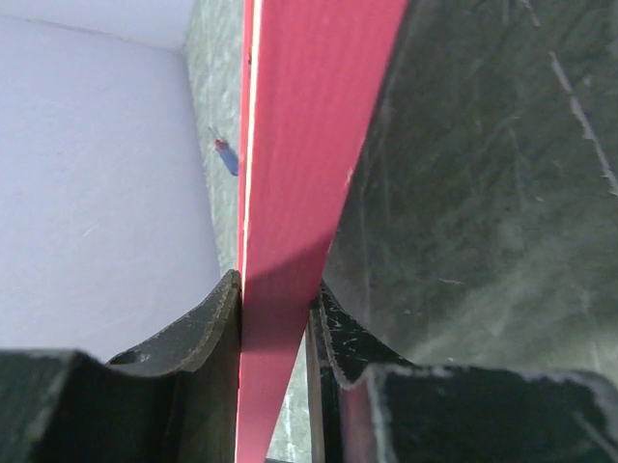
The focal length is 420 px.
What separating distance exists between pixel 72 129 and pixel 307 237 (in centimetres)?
65.9

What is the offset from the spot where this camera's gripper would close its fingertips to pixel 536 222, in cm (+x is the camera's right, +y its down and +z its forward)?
(12.9, -2.3, 7.2)

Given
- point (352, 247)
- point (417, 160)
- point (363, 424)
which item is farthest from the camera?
point (352, 247)

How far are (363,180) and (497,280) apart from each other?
136mm

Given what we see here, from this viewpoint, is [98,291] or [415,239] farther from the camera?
[98,291]

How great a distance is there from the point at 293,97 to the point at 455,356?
24.2 cm

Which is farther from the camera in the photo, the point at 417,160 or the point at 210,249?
the point at 210,249

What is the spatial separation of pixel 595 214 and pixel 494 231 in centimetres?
5.3

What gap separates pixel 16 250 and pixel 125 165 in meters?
0.196

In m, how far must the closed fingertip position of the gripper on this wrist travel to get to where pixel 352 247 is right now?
0.209

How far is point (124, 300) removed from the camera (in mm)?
568

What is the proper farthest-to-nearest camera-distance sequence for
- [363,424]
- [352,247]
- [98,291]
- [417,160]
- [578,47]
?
1. [98,291]
2. [352,247]
3. [417,160]
4. [578,47]
5. [363,424]

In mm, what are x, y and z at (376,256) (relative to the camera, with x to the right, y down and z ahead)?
(52, 19, 327)

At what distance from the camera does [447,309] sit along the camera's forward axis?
0.890ft

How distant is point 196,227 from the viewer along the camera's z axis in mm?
662

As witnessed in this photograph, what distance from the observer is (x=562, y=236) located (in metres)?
0.210

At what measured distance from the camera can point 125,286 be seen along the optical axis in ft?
1.888

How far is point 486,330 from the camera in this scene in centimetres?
24.7

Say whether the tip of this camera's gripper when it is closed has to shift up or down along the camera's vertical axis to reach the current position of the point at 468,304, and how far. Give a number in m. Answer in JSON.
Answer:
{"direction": "down", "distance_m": 0.026}

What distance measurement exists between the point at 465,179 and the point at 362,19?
0.695 feet

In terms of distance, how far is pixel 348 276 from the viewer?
359 mm

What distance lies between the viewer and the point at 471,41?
24.9 centimetres

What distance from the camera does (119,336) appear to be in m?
0.548

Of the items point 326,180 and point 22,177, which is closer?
point 326,180

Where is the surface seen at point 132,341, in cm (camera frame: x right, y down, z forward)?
(-23.8, 15.0, 55.4)

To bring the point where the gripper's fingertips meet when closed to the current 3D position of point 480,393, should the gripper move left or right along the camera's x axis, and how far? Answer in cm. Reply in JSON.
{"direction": "right", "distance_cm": 2.4}

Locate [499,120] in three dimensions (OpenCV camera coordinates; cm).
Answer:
(10.7, -6.2, 23.6)
